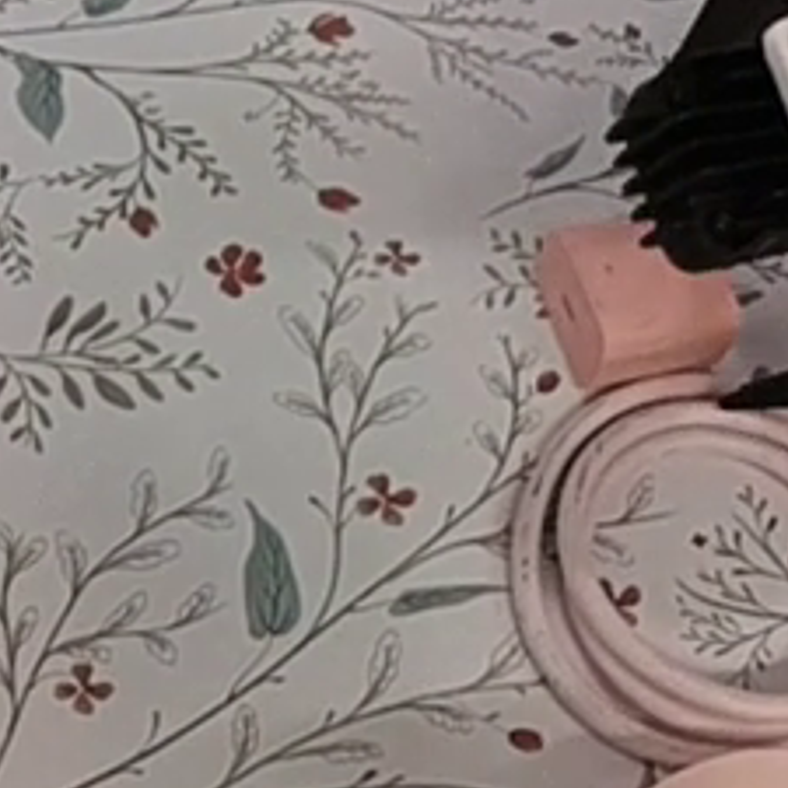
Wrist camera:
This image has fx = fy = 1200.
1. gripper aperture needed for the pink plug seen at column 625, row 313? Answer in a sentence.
The physical width of the pink plug seen at column 625, row 313 comes out to 5.0 centimeters.
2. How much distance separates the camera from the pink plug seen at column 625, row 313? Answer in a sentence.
The image puts the pink plug seen at column 625, row 313 at a depth of 29.9 centimeters.
